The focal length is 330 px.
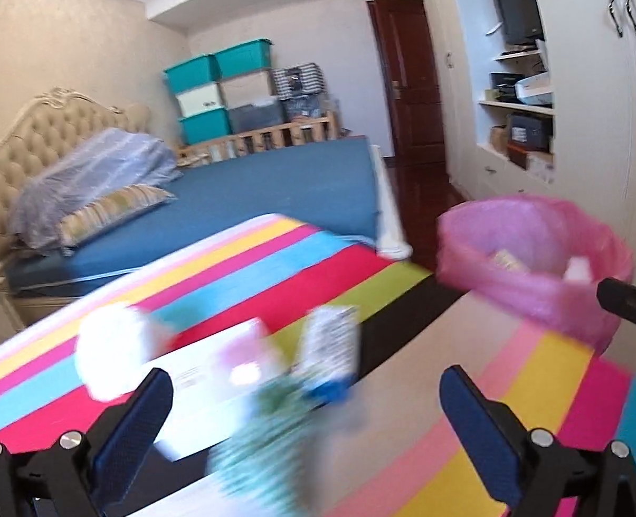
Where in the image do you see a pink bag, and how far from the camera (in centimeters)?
(533, 295), 21.7 centimeters

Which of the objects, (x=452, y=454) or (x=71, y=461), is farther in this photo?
(x=452, y=454)

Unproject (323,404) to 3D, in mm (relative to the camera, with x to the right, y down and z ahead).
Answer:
(4, 90, 188)

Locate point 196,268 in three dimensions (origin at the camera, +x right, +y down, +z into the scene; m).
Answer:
(-0.153, 0.011, 0.393)

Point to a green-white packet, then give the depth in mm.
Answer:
(266,456), 130 mm

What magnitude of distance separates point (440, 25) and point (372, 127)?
1907 mm

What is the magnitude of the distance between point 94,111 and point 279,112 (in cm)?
176.8

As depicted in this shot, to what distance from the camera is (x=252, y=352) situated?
19.4 cm

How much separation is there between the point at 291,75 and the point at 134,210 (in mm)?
2316

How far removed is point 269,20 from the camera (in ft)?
10.575

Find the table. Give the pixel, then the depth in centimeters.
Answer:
(414, 514), 11.7 centimeters

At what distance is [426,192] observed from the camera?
2853 mm

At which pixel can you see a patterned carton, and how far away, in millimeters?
(330,349), 198 millimeters

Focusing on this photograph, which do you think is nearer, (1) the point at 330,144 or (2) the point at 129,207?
(2) the point at 129,207

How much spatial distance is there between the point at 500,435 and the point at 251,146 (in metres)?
3.457

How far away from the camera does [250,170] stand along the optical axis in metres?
1.634

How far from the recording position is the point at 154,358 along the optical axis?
20.5 cm

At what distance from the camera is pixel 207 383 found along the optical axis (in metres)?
0.173

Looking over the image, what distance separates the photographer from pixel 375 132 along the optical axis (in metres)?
3.802

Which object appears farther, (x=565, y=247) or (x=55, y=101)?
(x=55, y=101)

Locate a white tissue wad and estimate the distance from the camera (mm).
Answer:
(111, 349), 185 mm

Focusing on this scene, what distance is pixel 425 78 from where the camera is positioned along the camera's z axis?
3.197 metres

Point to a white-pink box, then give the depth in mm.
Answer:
[224, 380], 174 mm
